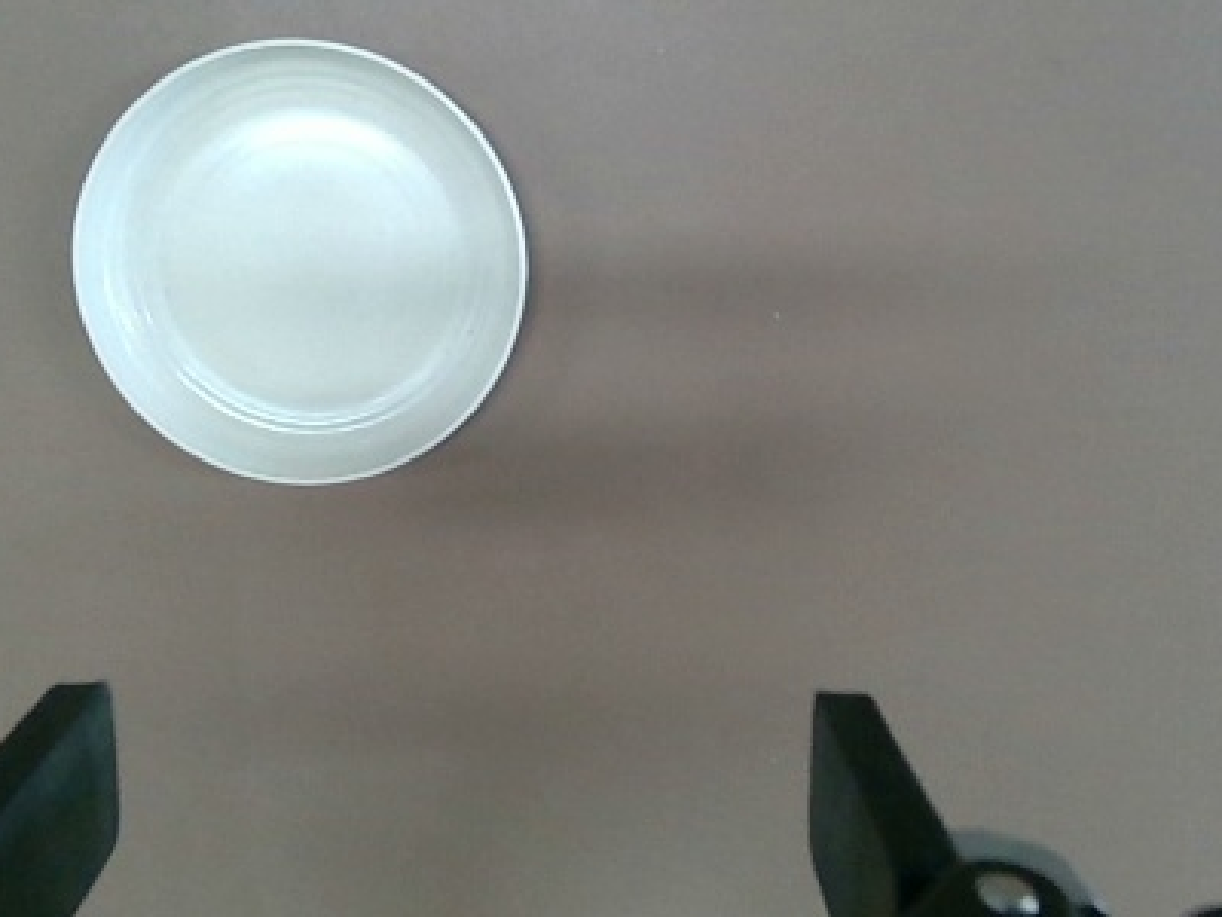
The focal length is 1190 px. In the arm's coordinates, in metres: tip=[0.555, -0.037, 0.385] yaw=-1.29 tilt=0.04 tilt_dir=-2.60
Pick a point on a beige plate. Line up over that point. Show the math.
Beige plate: pixel (303, 267)
Going straight down, the gripper lands at: (511, 296)
Gap right in the image ≈ -0.094 m
Gap up in the image ≈ 0.012 m
Image right, in the arm's axes = (cos(yaw), sin(yaw)) = (cos(-1.29), sin(-1.29)) = (0.277, -0.961)
Image up, in the arm's axes = (-sin(yaw), cos(yaw)) = (0.961, 0.277)
Move = gap right × image right + gap up × image up = -0.094 × (0.277, -0.961) + 0.012 × (0.961, 0.277) = (-0.015, 0.094) m
New position = tip + move = (0.555, -0.037) + (-0.015, 0.094) = (0.540, 0.057) m
Length of the move = √((-0.015)² + 0.094²) = 0.095 m
Lined up before moving (within 0.02 m)? 0.095 ≥ 0.02, so no
